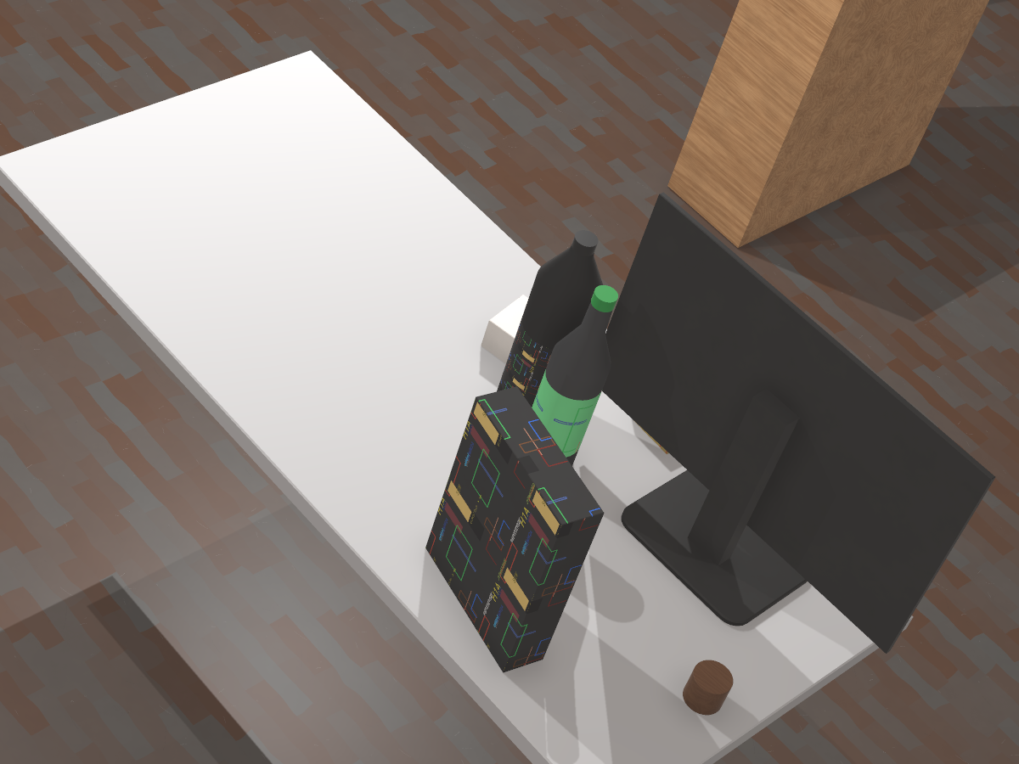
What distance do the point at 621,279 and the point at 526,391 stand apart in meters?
1.520

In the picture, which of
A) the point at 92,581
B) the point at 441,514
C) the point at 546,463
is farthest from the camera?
the point at 92,581

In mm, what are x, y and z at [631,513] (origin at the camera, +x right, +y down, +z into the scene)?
(157, 169, 2755)

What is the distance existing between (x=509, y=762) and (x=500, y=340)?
2.746 feet

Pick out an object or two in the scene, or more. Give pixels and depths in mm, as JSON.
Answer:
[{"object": "monitor", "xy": [775, 444], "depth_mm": 2566}, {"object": "box", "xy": [512, 528], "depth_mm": 2444}]

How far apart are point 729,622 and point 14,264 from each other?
5.821ft

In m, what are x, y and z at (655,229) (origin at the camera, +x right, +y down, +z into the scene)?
(0.178, -0.187, 2.614)

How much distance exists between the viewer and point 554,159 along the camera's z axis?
4482 mm

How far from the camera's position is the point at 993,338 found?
14.505ft

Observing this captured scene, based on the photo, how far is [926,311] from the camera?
4428mm

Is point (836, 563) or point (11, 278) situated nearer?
point (836, 563)

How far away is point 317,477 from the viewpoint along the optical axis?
2.683 m

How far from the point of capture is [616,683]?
2571 millimetres

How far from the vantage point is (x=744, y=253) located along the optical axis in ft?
14.492

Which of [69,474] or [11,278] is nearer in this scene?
[69,474]

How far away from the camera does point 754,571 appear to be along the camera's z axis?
2.736m

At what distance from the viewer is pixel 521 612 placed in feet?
8.098

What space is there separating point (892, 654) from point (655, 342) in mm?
1282
